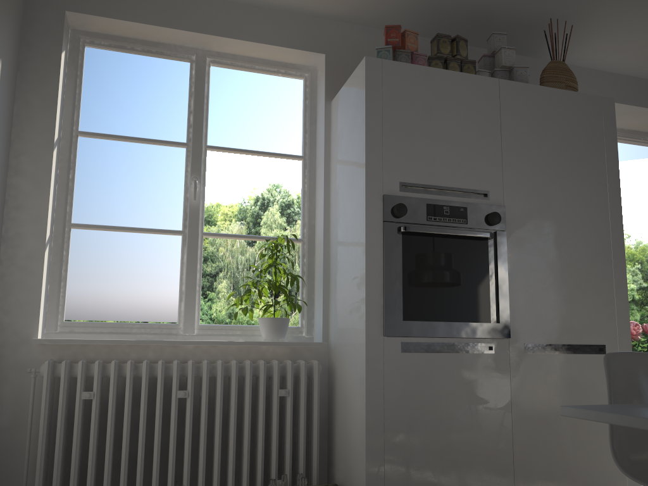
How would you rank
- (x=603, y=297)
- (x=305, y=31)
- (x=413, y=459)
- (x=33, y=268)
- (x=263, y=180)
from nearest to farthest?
(x=413, y=459), (x=33, y=268), (x=603, y=297), (x=305, y=31), (x=263, y=180)

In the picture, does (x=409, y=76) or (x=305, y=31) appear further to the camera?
(x=305, y=31)

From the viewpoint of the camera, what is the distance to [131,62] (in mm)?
2897

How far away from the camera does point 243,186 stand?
12159 mm

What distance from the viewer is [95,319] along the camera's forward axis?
8.78 ft

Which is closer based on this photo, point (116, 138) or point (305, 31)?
point (116, 138)

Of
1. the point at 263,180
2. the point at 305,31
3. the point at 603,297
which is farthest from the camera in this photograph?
the point at 263,180

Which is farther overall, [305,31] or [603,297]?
[305,31]

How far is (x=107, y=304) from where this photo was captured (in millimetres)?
2702

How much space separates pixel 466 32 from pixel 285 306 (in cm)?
944

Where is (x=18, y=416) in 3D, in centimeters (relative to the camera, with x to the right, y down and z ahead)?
(-129, 64, 236)

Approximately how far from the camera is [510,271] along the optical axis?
8.43ft

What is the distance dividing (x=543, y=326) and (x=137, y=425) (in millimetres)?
1888

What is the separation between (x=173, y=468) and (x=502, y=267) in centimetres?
168

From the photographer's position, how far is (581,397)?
2586 millimetres

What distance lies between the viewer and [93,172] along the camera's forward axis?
277cm

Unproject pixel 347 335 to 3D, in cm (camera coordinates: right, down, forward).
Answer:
(10, 32, 254)

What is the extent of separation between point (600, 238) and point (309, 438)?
1.71 metres

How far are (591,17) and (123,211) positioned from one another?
2.66 m

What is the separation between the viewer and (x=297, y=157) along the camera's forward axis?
3.07 meters

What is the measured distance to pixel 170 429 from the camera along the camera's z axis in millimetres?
2393

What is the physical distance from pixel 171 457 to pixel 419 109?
6.16ft

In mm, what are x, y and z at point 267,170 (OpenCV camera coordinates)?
(-1245, -2099, 12466)
